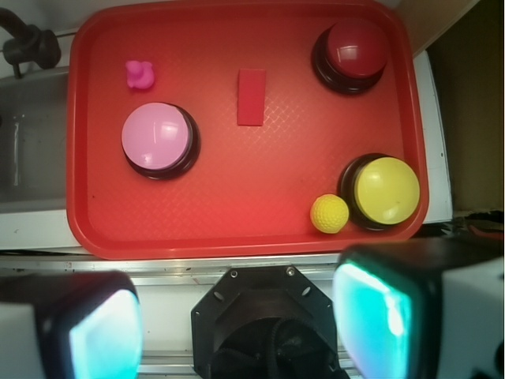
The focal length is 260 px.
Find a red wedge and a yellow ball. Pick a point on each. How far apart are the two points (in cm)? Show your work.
Red wedge: pixel (250, 96), depth ≈ 29.3 cm
Yellow ball: pixel (328, 214), depth ≈ 26.5 cm
Difference in the image plane ≈ 15.3 cm
Depth difference = 29.3 − 26.5 = 2.8 cm
Total distance = √(difference in the image plane² + depth difference²) = √(15.3² + 2.8²) = 15.6 cm
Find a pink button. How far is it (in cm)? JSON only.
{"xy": [156, 139], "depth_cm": 25.9}
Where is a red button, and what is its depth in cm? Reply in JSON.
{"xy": [357, 46], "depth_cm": 26.6}
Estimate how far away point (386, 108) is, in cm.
30.0
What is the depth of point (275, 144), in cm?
29.7
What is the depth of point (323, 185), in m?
0.29
